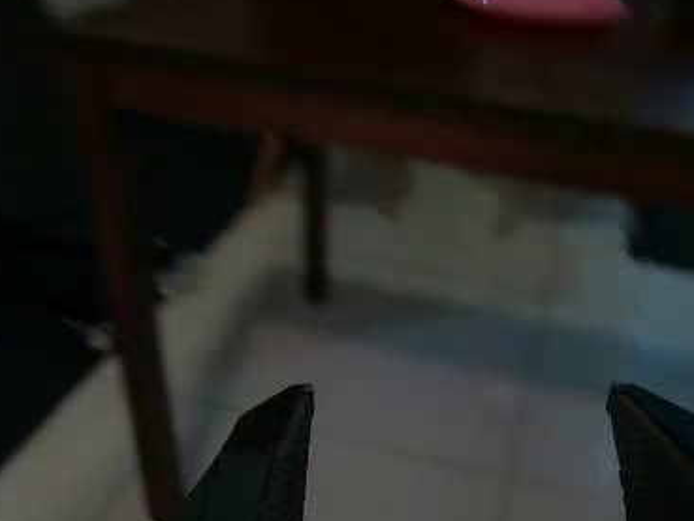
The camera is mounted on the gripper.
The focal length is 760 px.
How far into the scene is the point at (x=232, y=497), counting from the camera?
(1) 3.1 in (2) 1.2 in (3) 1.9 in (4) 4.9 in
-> 1
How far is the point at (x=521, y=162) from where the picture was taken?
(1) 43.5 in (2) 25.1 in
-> 2
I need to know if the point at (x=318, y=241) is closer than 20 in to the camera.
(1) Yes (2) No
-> 2
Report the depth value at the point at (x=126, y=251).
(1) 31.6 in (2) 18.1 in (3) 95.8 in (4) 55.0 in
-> 1
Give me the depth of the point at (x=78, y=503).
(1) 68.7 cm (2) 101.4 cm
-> 2
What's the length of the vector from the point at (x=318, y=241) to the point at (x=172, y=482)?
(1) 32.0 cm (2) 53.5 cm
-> 2
